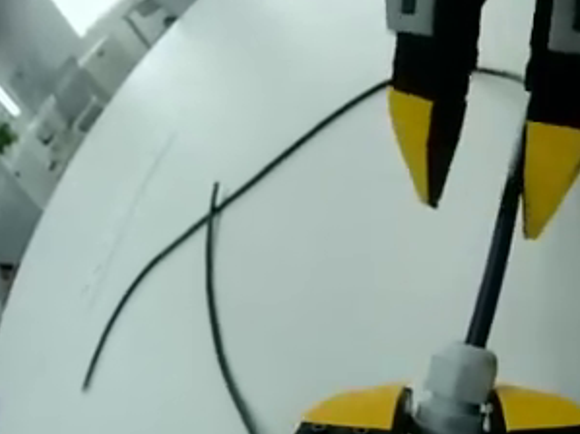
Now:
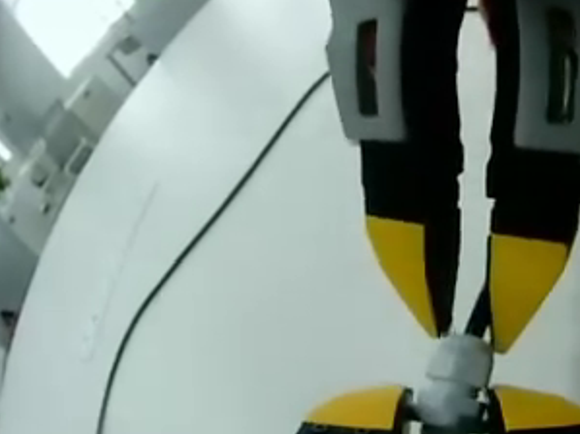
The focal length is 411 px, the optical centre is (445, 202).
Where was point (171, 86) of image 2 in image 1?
[190, 47]
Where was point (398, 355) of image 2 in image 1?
[408, 319]
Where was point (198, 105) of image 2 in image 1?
[218, 66]
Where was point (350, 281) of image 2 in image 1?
[364, 244]
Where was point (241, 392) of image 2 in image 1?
[244, 349]
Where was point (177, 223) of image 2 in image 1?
[189, 180]
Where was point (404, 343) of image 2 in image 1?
[415, 308]
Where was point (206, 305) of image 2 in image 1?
[214, 260]
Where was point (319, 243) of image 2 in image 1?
[335, 204]
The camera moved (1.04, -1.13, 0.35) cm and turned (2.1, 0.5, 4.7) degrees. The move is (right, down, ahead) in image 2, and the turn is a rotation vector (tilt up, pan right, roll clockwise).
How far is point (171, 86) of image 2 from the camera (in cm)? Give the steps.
In image 1: (190, 47)
Lens distortion: too large to triangulate
Depth by eye ~ 75.4 cm
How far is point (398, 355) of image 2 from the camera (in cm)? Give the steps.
In image 1: (408, 319)
Lens distortion: too large to triangulate
Depth by eye ~ 24.1 cm
